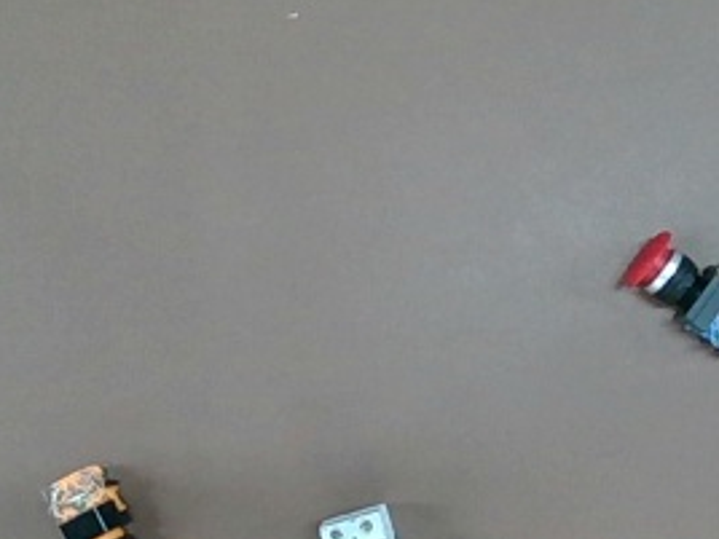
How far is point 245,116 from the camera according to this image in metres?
0.633

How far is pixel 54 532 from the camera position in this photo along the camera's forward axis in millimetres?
630

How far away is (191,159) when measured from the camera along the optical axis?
0.634m

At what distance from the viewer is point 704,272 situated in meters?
0.581

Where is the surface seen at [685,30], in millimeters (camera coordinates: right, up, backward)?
(189, 137, -609)

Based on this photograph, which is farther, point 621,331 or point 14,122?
point 14,122

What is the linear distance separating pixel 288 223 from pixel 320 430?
123 millimetres

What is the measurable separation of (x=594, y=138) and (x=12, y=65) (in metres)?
0.344

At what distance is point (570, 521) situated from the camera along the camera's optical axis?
0.599 m

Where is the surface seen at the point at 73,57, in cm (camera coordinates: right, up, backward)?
(-16.5, 12.1, -64.5)

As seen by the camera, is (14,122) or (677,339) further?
(14,122)

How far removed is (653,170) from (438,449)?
0.677ft

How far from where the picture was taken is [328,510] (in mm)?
614

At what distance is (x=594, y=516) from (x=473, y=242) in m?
0.178

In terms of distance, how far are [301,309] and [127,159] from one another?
0.443 feet

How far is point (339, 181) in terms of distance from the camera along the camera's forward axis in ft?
2.049

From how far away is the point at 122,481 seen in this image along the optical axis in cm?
62.7

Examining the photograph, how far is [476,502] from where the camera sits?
60.5 centimetres

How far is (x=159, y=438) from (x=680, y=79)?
1.221ft

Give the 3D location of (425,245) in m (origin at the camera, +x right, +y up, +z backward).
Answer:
(0.039, 0.013, -0.617)
